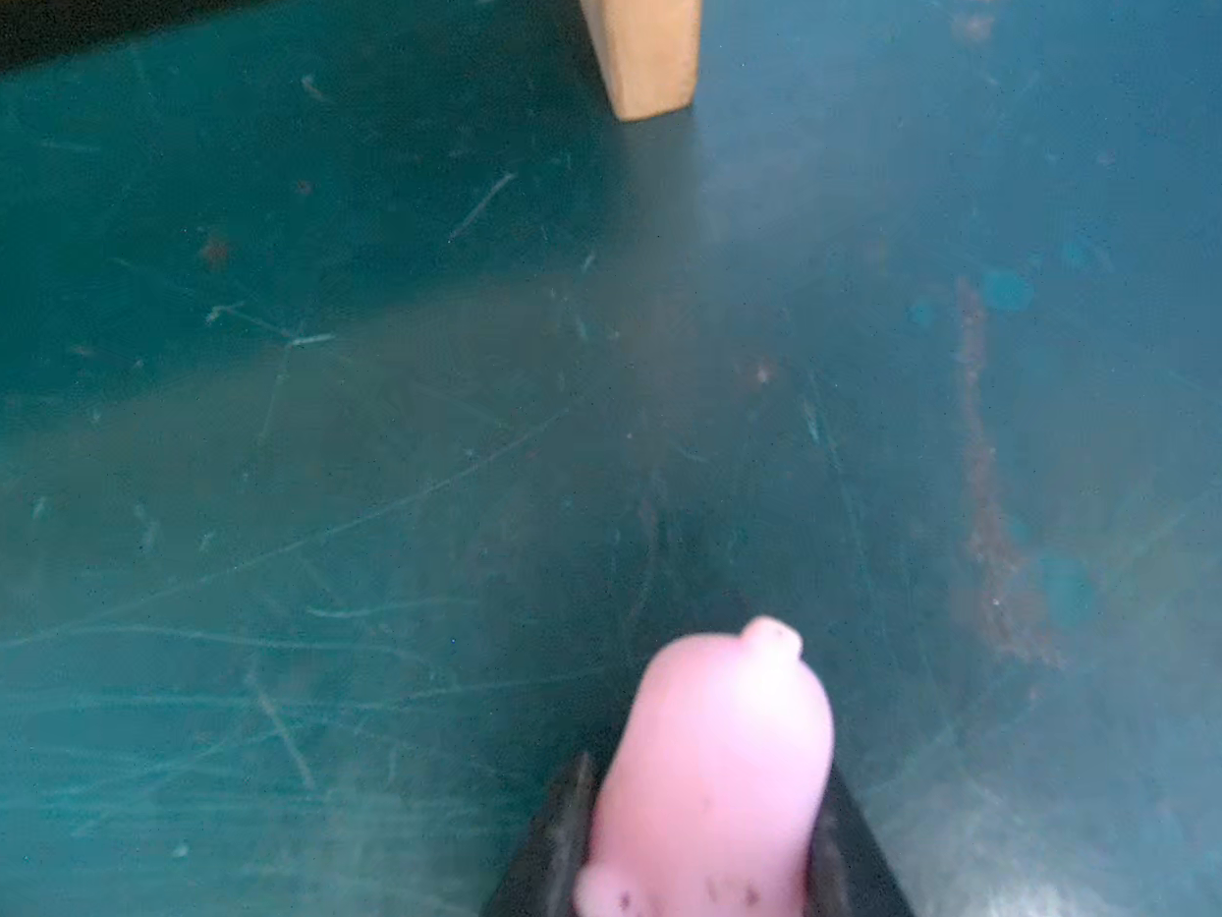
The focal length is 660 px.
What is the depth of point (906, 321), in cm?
11.1
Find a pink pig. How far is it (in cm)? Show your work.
Position in the image: (690, 887)
Edges: (591, 836), (812, 830)
Size in pixels = √((812 - 591)² + (836 - 830)²) = 221 px
Physical size ≈ 2.6 cm
Depth = focal length × physical size / size in pixels = 660 × 2.6 / 221 = 7.8 cm
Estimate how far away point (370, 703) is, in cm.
10.0
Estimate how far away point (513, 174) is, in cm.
11.6
